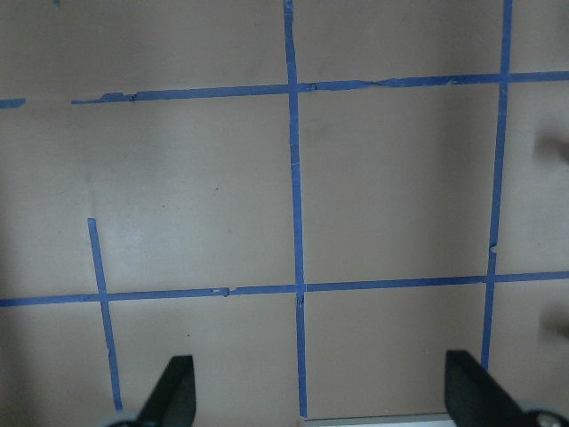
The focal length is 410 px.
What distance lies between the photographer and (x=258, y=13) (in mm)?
448

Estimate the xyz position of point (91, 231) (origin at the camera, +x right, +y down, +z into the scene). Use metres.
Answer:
(-0.236, 0.022, 0.500)

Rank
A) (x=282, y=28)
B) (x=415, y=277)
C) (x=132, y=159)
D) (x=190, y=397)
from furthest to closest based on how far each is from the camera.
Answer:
(x=415, y=277) → (x=132, y=159) → (x=282, y=28) → (x=190, y=397)

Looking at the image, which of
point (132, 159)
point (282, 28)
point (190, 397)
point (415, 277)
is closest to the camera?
point (190, 397)

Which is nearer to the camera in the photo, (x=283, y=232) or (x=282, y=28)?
(x=282, y=28)

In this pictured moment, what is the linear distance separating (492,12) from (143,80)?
1.281ft

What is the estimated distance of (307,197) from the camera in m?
0.492

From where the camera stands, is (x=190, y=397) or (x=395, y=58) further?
(x=395, y=58)

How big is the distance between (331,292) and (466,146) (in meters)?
0.237

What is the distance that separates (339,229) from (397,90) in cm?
17.4

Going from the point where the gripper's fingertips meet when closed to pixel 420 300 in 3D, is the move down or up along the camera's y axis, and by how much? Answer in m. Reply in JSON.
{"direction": "down", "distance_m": 0.052}

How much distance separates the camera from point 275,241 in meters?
0.504

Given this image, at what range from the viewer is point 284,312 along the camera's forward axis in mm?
525

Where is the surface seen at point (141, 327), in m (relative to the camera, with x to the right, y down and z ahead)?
(-0.185, 0.146, 0.528)

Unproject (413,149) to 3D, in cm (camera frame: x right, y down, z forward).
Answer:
(14.8, -7.5, 48.1)

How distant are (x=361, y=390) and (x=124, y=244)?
360mm

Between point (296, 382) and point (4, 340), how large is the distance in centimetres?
38.3

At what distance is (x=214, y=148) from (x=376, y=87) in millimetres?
196

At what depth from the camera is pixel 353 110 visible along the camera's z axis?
47.1cm

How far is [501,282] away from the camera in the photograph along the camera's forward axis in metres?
0.518

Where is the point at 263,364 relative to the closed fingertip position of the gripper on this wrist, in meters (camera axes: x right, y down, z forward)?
(-0.042, 0.139, 0.381)

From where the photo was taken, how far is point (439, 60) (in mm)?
460

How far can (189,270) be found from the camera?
51.2 centimetres

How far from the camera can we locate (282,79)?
46.3cm

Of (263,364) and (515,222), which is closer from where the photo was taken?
(515,222)

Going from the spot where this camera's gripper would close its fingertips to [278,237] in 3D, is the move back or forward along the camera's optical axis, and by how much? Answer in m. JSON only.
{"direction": "forward", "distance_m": 0.343}

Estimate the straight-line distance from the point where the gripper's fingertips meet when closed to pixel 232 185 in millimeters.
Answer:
349
